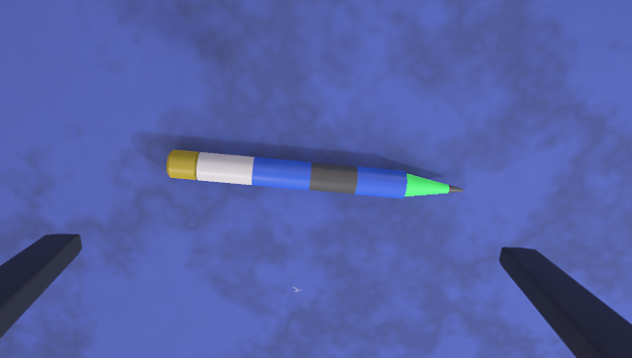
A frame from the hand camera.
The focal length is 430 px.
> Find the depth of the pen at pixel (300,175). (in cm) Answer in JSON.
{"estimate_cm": 14.0}
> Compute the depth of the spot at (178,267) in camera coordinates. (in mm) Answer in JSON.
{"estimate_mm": 162}
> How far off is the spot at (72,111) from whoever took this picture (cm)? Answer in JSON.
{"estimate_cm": 13.8}
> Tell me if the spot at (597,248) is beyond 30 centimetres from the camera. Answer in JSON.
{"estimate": false}
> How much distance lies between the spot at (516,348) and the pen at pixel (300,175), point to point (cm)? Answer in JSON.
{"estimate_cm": 12.2}
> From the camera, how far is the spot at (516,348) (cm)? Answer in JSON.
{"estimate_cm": 18.4}
